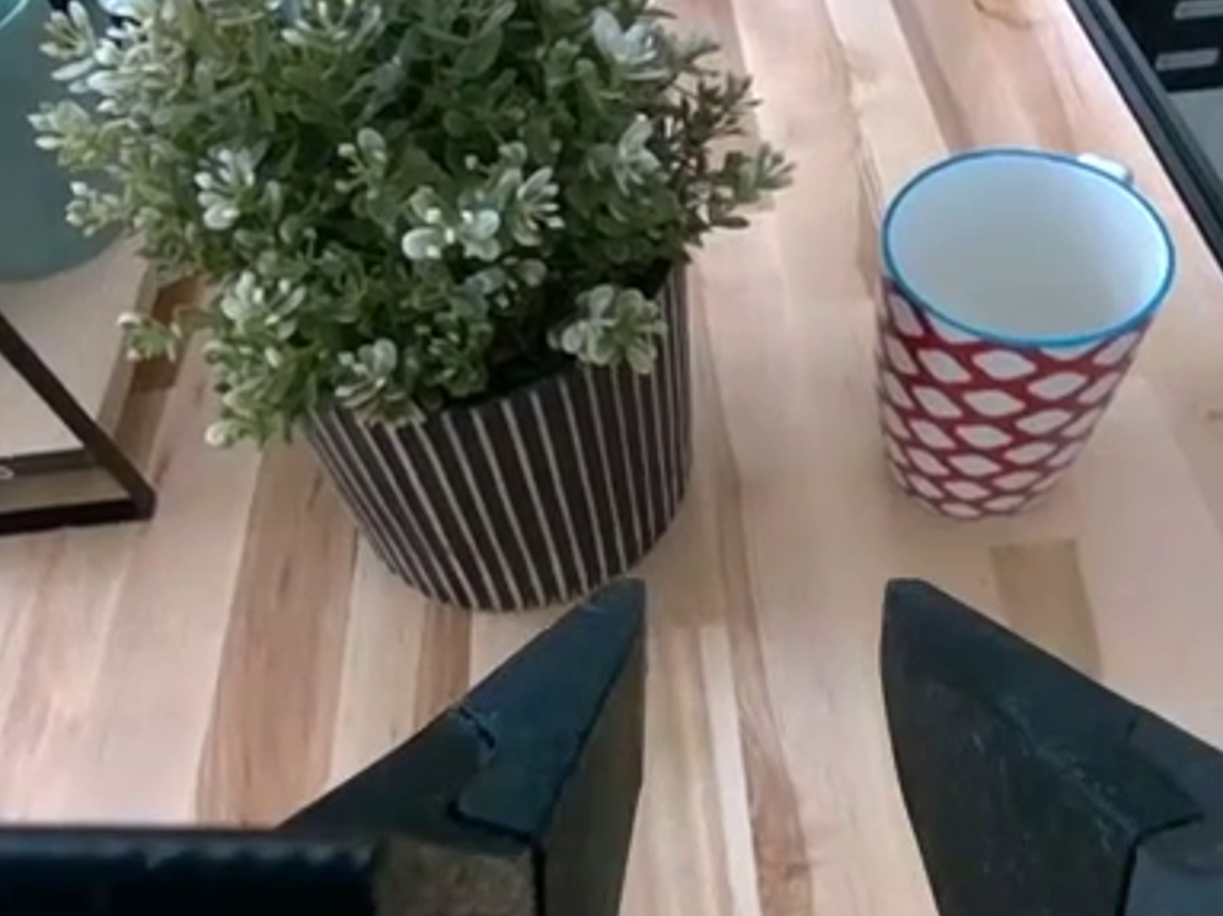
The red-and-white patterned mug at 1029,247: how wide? It measures about 7.6 centimetres.
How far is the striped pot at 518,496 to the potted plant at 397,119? approx 11.7 centimetres
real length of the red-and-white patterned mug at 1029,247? It measures roughly 11.8 centimetres.
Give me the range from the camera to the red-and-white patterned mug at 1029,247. 33.6 centimetres, roughly.
